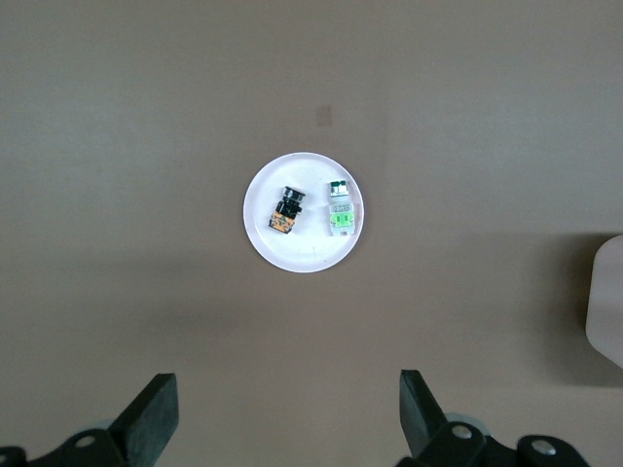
[INFO] distance camera to pixel (53,111) (centimetres): 58
[INFO] distance camera to pixel (397,161) (centimetres): 58
[INFO] distance camera to pixel (500,382) (centimetres): 63
[INFO] distance camera to pixel (40,377) (centimetres): 63
[INFO] distance camera to pixel (358,279) (centimetres): 61
[INFO] distance camera to pixel (490,317) (centimetres): 61
[INFO] pixel (10,147) depth (from camera) (centimetres): 58
[INFO] measured distance pixel (358,279) to pixel (10,147) (centimetres): 58
